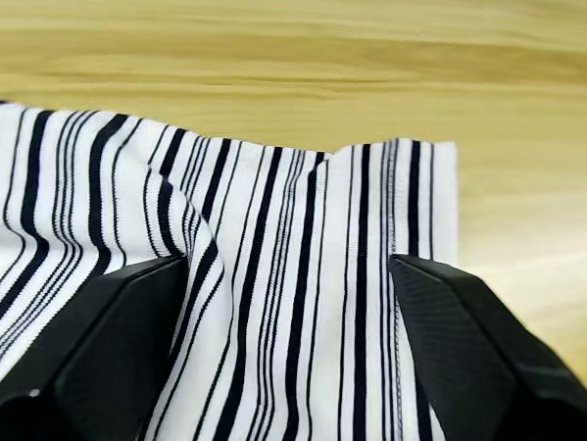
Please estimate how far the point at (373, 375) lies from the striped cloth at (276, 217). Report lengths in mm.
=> 61
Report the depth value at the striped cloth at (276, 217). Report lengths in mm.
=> 109
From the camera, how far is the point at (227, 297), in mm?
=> 92
